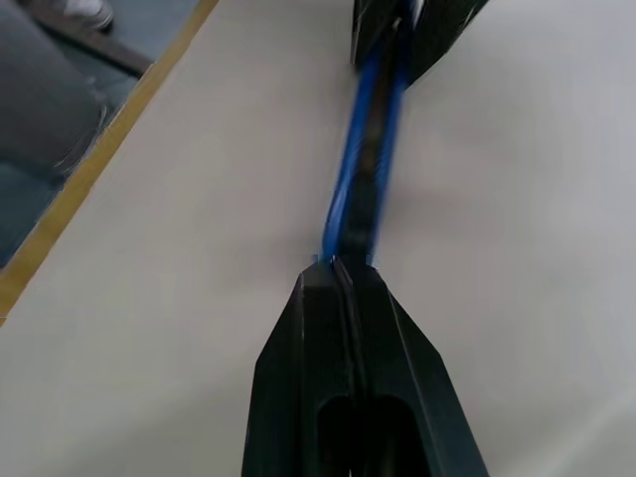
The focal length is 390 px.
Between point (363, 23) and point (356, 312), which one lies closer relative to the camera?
point (356, 312)

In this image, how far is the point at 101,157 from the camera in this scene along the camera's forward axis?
0.103 meters

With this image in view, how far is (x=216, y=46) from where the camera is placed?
0.119 meters

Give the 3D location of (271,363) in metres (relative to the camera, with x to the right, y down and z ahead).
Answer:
(-0.006, 0.021, 0.063)

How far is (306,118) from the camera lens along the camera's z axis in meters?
0.115

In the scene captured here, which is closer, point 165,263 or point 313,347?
point 313,347

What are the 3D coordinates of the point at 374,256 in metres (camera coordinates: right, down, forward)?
(0.018, 0.006, 0.111)

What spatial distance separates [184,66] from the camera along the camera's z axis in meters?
0.116

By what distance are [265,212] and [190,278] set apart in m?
0.027

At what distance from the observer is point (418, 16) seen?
118mm

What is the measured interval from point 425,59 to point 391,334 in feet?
0.306

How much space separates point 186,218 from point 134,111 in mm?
33

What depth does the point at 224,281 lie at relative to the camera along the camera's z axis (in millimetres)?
104

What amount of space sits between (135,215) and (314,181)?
0.162 feet

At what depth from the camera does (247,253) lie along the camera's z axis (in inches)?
4.17

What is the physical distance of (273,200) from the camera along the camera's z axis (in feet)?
0.359

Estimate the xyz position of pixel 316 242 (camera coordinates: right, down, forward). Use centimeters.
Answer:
(0.1, 0.2, 10.8)

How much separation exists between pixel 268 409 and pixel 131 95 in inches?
3.70

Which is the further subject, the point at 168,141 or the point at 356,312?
the point at 168,141

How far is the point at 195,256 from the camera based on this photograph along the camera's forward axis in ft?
0.342

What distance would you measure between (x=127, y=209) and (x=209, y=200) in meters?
0.021
